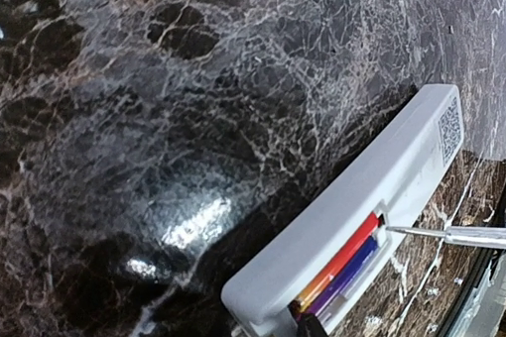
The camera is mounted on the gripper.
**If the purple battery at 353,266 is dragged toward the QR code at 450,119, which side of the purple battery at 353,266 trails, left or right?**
Left

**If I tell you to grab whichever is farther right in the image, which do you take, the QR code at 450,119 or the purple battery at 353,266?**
The QR code

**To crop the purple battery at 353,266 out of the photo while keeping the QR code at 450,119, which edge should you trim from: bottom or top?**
Bottom

